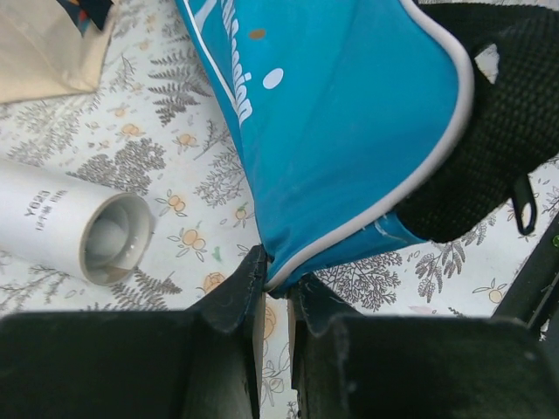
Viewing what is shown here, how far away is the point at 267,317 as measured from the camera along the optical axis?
231mm

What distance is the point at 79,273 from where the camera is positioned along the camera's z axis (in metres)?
0.21

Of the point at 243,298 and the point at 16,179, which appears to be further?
the point at 16,179

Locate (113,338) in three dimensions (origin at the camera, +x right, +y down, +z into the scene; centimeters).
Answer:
(-1.6, 1.2, 3.2)

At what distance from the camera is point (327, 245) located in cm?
9.5

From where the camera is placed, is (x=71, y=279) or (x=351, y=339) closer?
(x=351, y=339)

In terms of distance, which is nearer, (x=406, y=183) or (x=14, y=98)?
(x=406, y=183)

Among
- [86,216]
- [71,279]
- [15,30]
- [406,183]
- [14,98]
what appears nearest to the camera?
[406,183]

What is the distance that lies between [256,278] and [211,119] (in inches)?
9.21

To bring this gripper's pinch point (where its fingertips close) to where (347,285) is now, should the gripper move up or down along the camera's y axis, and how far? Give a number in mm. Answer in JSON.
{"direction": "down", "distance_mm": 31}

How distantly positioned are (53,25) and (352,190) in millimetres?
350

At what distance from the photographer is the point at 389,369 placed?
0.099ft

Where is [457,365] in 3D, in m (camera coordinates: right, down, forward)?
(0.016, 0.014, 0.030)

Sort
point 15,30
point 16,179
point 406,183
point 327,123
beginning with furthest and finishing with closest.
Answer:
point 15,30 → point 16,179 → point 327,123 → point 406,183

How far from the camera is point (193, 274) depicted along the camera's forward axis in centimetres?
25.0

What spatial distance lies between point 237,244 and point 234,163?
0.235ft

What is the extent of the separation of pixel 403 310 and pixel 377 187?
0.16m

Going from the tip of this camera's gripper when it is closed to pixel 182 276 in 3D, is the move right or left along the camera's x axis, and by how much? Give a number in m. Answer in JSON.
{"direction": "left", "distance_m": 0.071}

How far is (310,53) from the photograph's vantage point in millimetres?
136

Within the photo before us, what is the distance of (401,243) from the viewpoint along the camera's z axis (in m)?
0.09

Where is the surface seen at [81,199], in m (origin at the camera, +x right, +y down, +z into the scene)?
(-0.126, -0.008, 0.214)

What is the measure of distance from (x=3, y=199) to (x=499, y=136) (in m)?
0.27

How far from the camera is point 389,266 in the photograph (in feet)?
0.77

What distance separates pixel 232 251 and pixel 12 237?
0.471ft

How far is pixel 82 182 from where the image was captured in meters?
0.23

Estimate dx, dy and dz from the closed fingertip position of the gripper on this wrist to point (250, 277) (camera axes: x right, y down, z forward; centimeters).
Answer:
(-0.8, 0.1, -4.3)

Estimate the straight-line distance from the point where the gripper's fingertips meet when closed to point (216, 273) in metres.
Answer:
0.11
